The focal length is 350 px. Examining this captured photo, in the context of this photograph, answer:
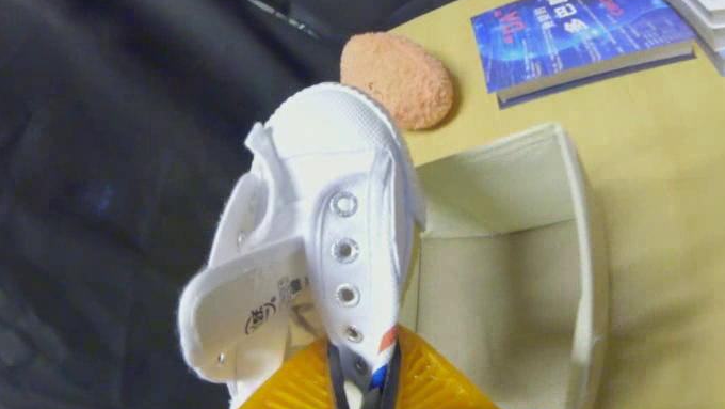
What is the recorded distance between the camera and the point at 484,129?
1.261 feet

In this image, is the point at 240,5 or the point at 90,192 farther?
the point at 240,5

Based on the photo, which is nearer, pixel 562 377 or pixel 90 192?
pixel 562 377

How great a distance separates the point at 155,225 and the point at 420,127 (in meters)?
0.405

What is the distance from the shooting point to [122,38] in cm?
41.3

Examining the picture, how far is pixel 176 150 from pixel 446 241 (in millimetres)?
425

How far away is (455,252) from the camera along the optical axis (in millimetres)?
340

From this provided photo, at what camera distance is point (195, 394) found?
0.438 m

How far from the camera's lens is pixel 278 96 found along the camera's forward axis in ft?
2.127

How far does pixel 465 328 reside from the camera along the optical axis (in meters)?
0.305

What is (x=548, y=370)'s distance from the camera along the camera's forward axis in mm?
235

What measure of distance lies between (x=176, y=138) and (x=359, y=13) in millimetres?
487

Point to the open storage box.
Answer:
[580,252]

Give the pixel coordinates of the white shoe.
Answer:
(324,231)

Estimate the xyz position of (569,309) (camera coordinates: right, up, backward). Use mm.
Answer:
(172, -100, -242)

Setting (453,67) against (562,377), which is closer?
(562,377)

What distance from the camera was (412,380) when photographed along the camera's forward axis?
0.331 ft

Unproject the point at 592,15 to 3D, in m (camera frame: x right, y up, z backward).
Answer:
(0.262, 0.248, -0.277)

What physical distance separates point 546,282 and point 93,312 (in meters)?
0.553
